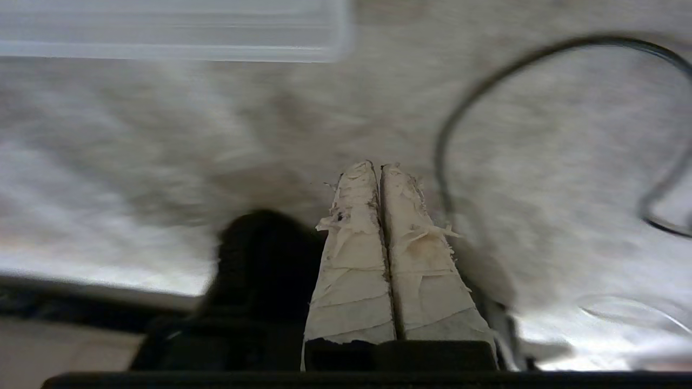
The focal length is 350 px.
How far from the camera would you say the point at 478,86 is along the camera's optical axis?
26.9 cm

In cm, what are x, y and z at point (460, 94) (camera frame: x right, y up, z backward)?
(9.1, 8.2, -27.7)

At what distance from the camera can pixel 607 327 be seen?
701 millimetres

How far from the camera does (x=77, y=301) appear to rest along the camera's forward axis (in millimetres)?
1329

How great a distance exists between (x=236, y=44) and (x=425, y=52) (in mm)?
145

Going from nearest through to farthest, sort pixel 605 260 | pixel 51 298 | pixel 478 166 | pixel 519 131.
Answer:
pixel 519 131 < pixel 478 166 < pixel 605 260 < pixel 51 298

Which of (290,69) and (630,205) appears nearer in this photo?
(290,69)

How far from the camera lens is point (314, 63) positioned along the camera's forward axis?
0.898ft

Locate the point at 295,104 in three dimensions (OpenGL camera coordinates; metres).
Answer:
(-0.046, 0.083, -0.313)

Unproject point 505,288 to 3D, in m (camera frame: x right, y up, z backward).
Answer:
(0.272, -0.159, -0.594)

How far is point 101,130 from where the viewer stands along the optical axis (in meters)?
0.386

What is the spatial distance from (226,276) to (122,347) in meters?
0.953

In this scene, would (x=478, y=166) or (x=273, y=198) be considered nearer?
(x=478, y=166)

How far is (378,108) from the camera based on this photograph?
30.3 centimetres

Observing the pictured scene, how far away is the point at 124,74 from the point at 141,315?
1.245 m

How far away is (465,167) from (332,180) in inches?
5.79

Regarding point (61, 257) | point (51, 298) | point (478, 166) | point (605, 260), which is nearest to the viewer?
point (478, 166)

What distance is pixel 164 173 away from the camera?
0.443 metres

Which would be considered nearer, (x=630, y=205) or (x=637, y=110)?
(x=637, y=110)

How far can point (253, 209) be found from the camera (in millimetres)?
489

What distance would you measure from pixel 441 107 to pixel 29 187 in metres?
0.626

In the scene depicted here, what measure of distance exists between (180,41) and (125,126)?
0.506 ft

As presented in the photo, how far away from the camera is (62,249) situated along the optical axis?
2.528 feet
